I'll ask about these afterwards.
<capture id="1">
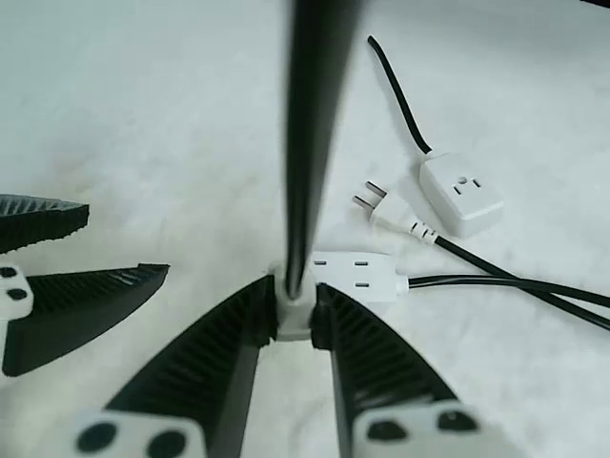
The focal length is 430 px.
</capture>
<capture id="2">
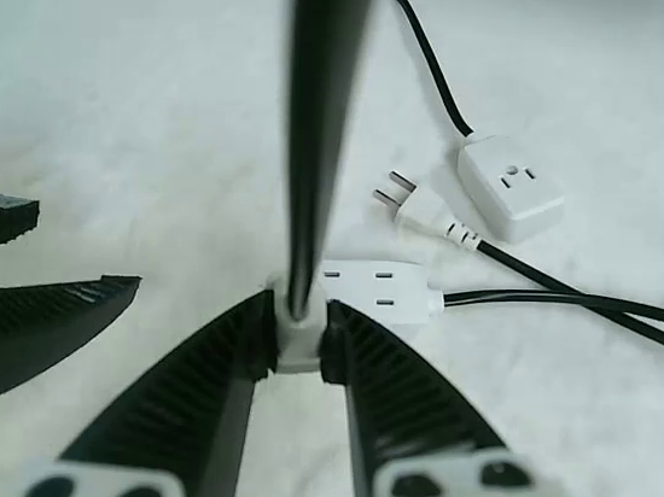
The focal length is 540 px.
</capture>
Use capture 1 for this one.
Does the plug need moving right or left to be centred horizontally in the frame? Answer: left
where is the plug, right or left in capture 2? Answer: right
